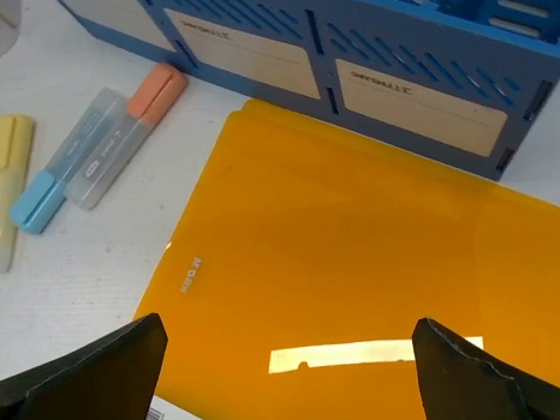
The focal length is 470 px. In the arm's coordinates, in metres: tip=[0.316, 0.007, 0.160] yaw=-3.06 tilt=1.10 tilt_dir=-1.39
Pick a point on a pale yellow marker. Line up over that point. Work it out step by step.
Pale yellow marker: pixel (12, 137)
Spot straight below the gripper: (340, 351)
Gap right in the picture: about -0.236 m
Gap up in the picture: about 0.153 m
Picture right, in the arm's axes = (cos(yaw), sin(yaw)) = (cos(-3.06), sin(-3.06)) = (-0.997, -0.082)
Picture up, in the arm's axes = (-sin(yaw), cos(yaw)) = (0.082, -0.997)
Move = gap right * picture right + gap up * picture up = -0.236 * (-0.997, -0.082) + 0.153 * (0.082, -0.997) = (0.248, -0.133) m
New position = tip + move = (0.316, 0.007) + (0.248, -0.133) = (0.564, -0.126) m
Distance to move = sqrt(0.248^2 + (-0.133)^2) = 0.281 m
Lined up already (within 0.02 m)? 0.281 >= 0.02, so no
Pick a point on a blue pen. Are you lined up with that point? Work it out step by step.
Blue pen: pixel (39, 203)
Spot straight below the gripper: (340, 351)
Gap right in the picture: about -0.208 m
Gap up in the picture: about 0.101 m
Picture right, in the arm's axes = (cos(yaw), sin(yaw)) = (cos(-3.06), sin(-3.06)) = (-0.997, -0.082)
Picture up, in the arm's axes = (-sin(yaw), cos(yaw)) = (0.082, -0.997)
Move = gap right * picture right + gap up * picture up = -0.208 * (-0.997, -0.082) + 0.101 * (0.082, -0.997) = (0.216, -0.084) m
New position = tip + move = (0.316, 0.007) + (0.216, -0.084) = (0.532, -0.077) m
Distance to move = sqrt(0.216^2 + (-0.084)^2) = 0.232 m
Lined up (within 0.02 m)? 0.232 >= 0.02, so no
